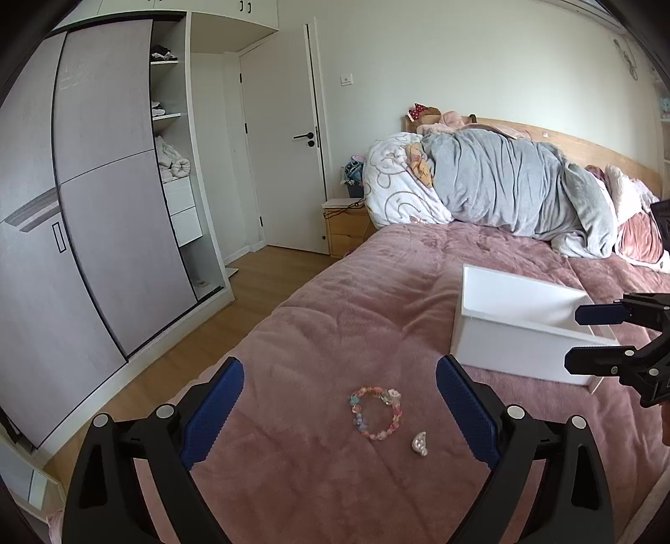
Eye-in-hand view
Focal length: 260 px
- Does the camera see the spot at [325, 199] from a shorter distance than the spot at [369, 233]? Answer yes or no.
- No.
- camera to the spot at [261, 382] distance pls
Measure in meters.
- Around 0.328 meters.
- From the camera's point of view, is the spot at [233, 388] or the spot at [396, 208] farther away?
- The spot at [396, 208].
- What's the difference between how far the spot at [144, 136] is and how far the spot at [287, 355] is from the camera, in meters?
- Around 0.503 meters.
